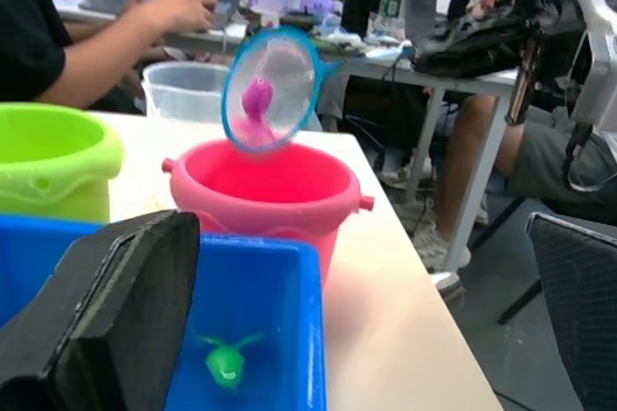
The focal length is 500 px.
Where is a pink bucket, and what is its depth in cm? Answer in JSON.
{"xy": [296, 191], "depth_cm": 36.4}
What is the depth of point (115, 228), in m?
0.077
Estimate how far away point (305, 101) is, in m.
0.332
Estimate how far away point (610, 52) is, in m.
0.286
